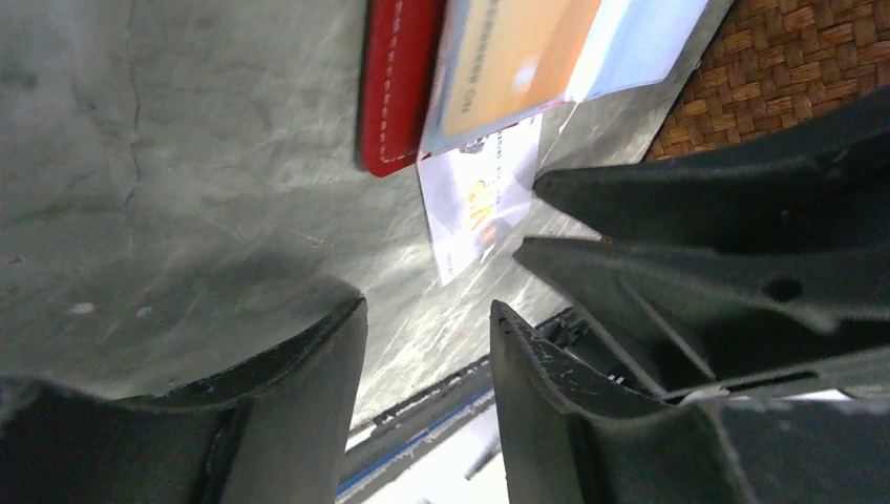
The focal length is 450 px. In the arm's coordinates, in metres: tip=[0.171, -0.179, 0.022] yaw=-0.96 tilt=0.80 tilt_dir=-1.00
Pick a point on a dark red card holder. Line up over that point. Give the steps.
Dark red card holder: pixel (403, 20)
Where the gripper would land: (392, 279)
Offset right in the picture: about 0.003 m
Offset up in the picture: about 0.090 m
Picture right, in the arm's axes = (cos(yaw), sin(yaw)) = (cos(-0.96), sin(-0.96)) = (0.574, -0.819)
Picture up, in the arm's axes = (-sin(yaw), cos(yaw)) = (0.819, 0.574)
Move = offset right * picture right + offset up * picture up = 0.003 * (0.574, -0.819) + 0.090 * (0.819, 0.574) = (0.075, 0.049) m
Target = tip + move = (0.171, -0.179) + (0.075, 0.049) = (0.246, -0.130) m
Length of the move = sqrt(0.075^2 + 0.049^2) = 0.090 m
Lined up already (within 0.02 m)? 0.090 >= 0.02, so no
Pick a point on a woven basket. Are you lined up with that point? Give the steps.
Woven basket: pixel (796, 58)
Where the gripper would land: (392, 279)
Offset right in the picture: about 0.214 m
Offset up in the picture: about 0.016 m
Picture right, in the arm's axes = (cos(yaw), sin(yaw)) = (cos(-0.96), sin(-0.96)) = (0.574, -0.819)
Picture up, in the arm's axes = (-sin(yaw), cos(yaw)) = (0.819, 0.574)
Move = offset right * picture right + offset up * picture up = 0.214 * (0.574, -0.819) + 0.016 * (0.819, 0.574) = (0.136, -0.166) m
Target = tip + move = (0.171, -0.179) + (0.136, -0.166) = (0.307, -0.345) m
Length of the move = sqrt(0.136^2 + (-0.166)^2) = 0.215 m
Lined up (within 0.02 m)? 0.215 >= 0.02, so no
